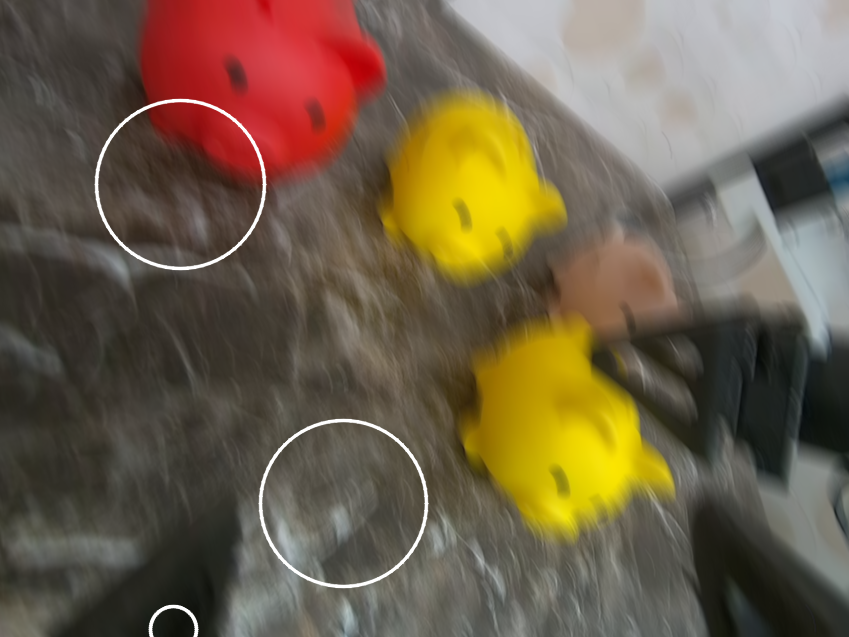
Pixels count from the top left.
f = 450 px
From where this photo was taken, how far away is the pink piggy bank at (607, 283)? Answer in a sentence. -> In camera coordinates, the pink piggy bank at (607, 283) has a depth of 39 cm.
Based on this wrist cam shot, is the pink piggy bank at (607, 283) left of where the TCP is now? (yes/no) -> No
